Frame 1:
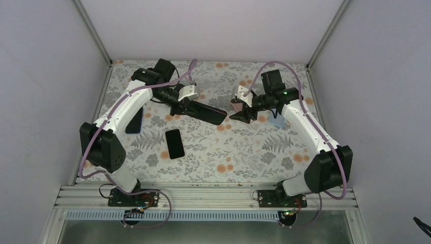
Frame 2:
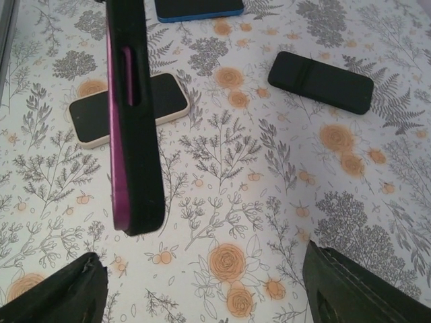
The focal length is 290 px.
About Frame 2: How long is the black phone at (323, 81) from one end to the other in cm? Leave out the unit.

14.8

